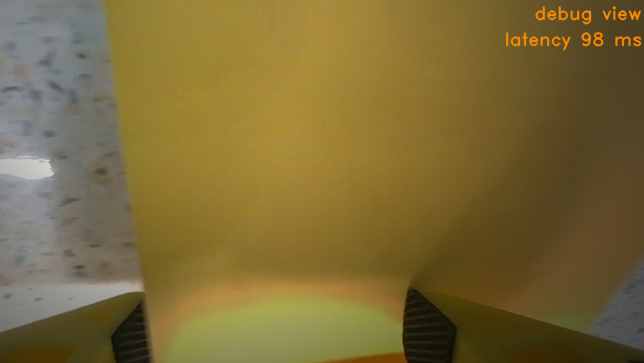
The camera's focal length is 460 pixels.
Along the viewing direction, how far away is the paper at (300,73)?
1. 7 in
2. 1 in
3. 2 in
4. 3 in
4. 3 in
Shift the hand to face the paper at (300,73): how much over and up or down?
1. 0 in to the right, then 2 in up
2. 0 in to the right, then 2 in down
1. 0 in to the right, then 2 in up
